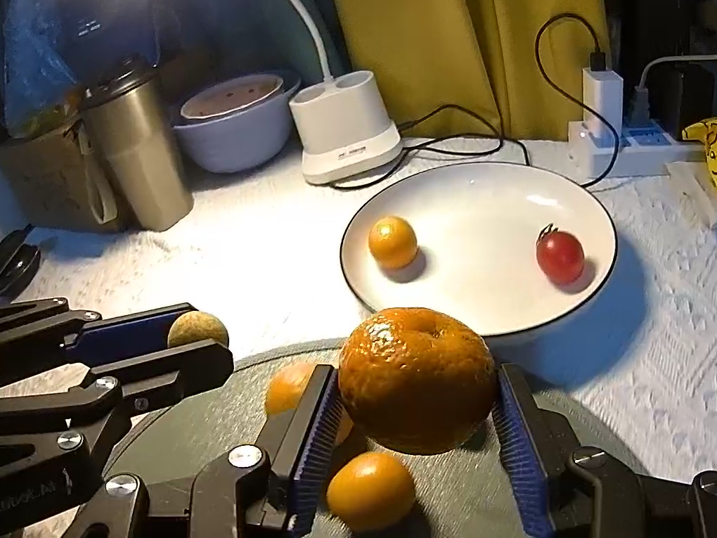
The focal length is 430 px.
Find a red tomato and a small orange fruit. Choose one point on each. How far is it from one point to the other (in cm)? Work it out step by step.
Red tomato: pixel (561, 255), depth ≈ 24.7 cm
Small orange fruit: pixel (392, 242), depth ≈ 27.8 cm
Offset in the image plane ≈ 10.1 cm
Depth offset = 27.8 − 24.7 = 3.1 cm
Straight-line distance = √(offset in the image plane² + depth offset²) = √(10.1² + 3.1²) = 10.6 cm
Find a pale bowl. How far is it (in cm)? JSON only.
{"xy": [236, 132], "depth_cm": 39.4}
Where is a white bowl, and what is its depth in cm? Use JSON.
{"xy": [591, 209], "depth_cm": 28.0}
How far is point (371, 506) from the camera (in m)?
0.15
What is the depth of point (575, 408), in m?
0.20
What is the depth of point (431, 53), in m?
0.39
